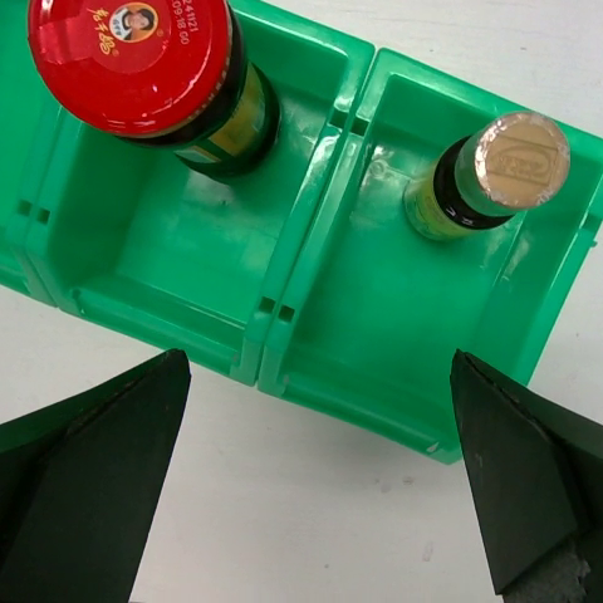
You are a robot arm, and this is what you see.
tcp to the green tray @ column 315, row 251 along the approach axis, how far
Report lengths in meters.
0.078

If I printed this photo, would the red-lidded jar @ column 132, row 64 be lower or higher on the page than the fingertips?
Higher.

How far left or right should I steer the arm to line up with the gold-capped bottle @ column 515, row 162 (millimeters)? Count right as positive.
57

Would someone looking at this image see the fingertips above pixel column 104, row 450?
Yes.

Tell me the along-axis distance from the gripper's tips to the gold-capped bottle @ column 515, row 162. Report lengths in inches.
1.6

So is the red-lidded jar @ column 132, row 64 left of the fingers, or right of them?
left

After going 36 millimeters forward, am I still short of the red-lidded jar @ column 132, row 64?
Yes.

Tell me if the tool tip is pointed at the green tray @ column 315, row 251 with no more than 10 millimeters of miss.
No.

